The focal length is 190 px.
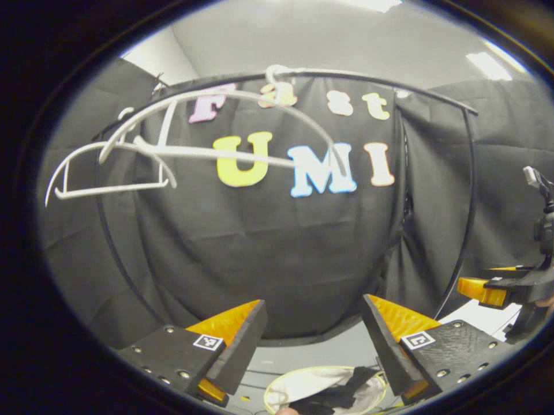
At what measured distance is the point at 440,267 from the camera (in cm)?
71.9

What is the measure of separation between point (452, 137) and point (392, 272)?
1.059 meters

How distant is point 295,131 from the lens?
924 mm

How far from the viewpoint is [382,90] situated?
0.826 metres

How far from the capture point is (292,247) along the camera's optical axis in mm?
937

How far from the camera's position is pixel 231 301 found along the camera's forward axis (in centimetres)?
94.5

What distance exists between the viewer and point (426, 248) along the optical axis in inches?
30.25

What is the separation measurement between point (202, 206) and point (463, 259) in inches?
63.34

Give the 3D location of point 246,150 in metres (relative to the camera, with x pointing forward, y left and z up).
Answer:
(0.964, 0.179, 0.355)

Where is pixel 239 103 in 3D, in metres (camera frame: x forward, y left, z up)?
(0.907, 0.249, 0.683)

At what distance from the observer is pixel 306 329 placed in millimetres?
925

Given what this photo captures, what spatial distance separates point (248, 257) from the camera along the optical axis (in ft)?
3.094

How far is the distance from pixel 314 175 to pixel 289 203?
21.2 cm

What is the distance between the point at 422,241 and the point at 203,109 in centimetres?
154.5
